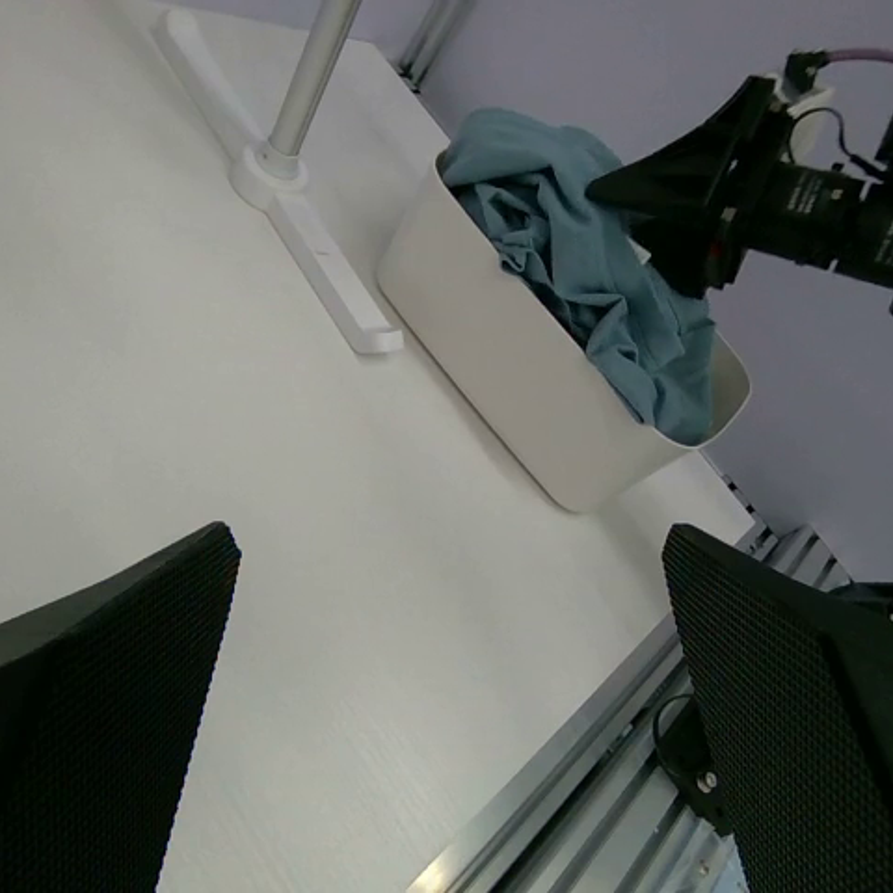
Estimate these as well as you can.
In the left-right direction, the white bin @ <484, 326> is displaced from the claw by 1.7 cm right.
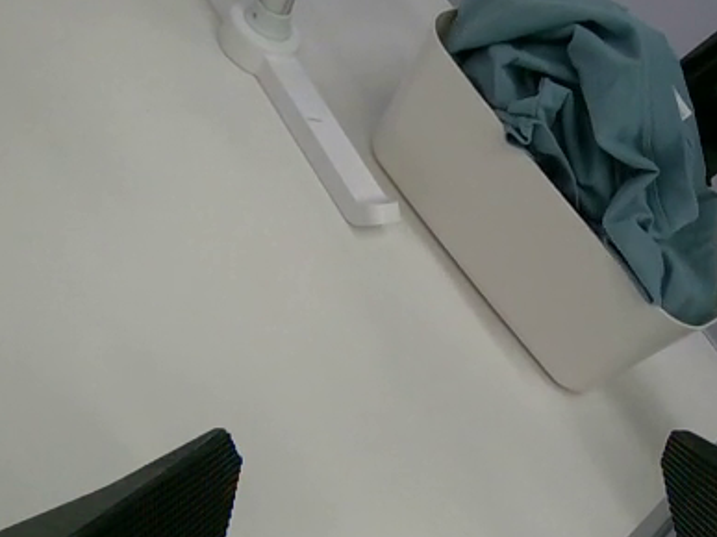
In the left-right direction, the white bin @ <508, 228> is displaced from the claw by 3.3 cm right.
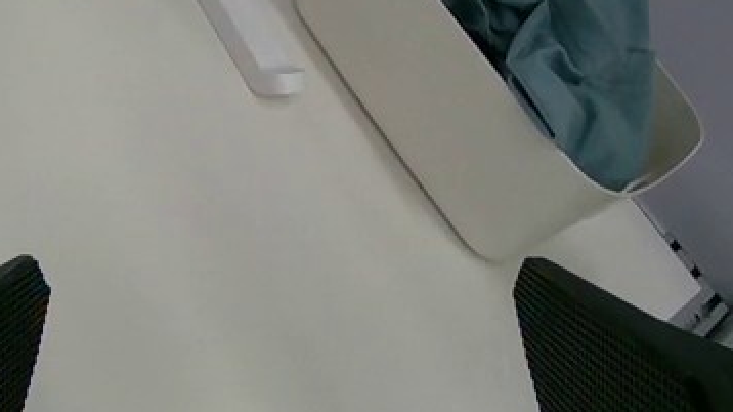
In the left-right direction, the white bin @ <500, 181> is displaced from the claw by 13.3 cm right.
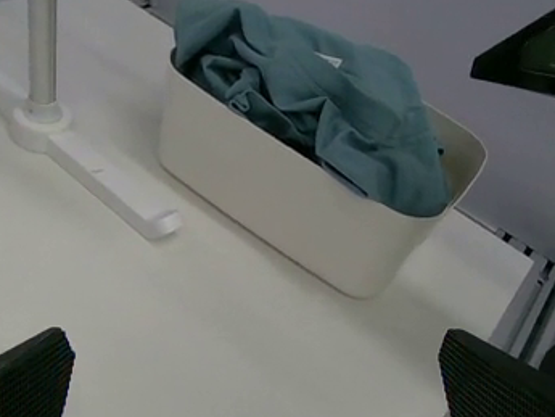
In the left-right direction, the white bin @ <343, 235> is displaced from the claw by 6.5 cm right.
